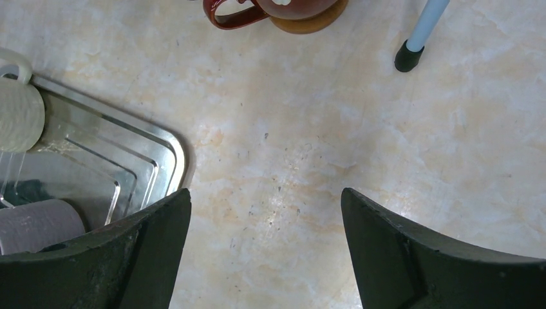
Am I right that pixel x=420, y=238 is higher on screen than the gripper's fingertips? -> no
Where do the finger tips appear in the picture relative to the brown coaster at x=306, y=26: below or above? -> below
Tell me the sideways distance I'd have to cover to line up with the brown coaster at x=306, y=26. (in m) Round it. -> right 0.04 meters
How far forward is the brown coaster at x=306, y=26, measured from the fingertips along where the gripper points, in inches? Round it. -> 8 inches
